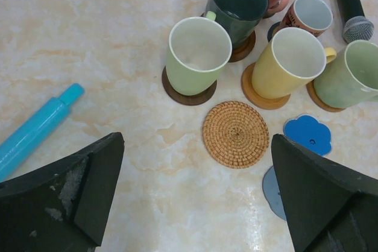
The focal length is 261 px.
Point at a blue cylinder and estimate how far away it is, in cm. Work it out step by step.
Location: (19, 143)
Opposite edges: (8, 139), (25, 159)
Span in the image = √((25 − 8)² + (159 − 139)²) = 26 px
Real span ≈ 3.3 cm
Depth = focal length × real span / span in the image = 261 × 3.3 / 26 = 33.1 cm
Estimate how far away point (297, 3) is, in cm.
41.2
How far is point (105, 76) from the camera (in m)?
0.404
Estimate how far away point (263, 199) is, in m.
0.385
